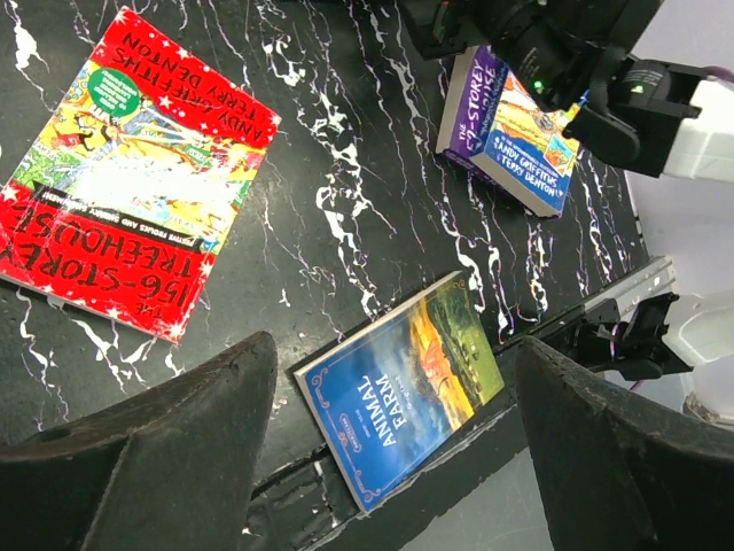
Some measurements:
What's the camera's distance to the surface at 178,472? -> The distance between the lens and the surface at 178,472 is 8.6cm.
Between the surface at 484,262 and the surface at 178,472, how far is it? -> From the surface at 178,472 to the surface at 484,262 it is 50.4cm.
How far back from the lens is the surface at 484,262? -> The range from the camera to the surface at 484,262 is 55.9cm.
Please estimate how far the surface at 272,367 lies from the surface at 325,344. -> The surface at 272,367 and the surface at 325,344 are 29.8cm apart.
